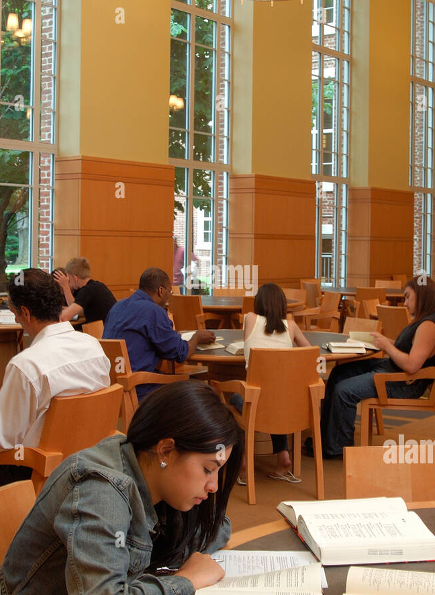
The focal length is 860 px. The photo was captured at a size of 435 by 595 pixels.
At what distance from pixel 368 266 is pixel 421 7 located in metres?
5.80

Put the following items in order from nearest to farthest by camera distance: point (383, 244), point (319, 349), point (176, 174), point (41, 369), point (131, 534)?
point (131, 534), point (41, 369), point (319, 349), point (176, 174), point (383, 244)

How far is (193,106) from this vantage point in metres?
11.9

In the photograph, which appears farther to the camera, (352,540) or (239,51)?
(239,51)

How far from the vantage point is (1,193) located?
9.54 meters

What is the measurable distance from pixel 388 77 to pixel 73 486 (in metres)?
14.7

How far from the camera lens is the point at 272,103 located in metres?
12.7

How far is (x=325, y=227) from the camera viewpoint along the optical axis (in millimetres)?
14909

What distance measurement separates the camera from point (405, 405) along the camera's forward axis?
5485mm

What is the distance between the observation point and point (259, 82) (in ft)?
40.7

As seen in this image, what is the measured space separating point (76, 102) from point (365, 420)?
5.88m

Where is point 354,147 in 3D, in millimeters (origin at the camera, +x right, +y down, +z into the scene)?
(2411, -2646, 15130)

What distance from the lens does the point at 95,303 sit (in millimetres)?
7348

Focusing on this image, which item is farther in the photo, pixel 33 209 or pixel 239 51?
pixel 239 51

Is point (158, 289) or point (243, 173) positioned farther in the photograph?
point (243, 173)

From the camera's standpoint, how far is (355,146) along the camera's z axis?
15107 millimetres

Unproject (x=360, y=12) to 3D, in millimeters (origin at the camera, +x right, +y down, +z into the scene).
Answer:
(2456, -4904, 14795)

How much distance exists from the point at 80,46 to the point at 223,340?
16.3 ft

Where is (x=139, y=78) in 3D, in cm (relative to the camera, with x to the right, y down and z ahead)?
(-95, -266, 1045)

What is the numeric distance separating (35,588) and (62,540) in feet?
0.48

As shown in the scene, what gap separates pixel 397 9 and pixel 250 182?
533 centimetres

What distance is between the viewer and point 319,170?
14.5 m

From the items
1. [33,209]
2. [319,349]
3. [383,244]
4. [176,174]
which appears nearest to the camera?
[319,349]
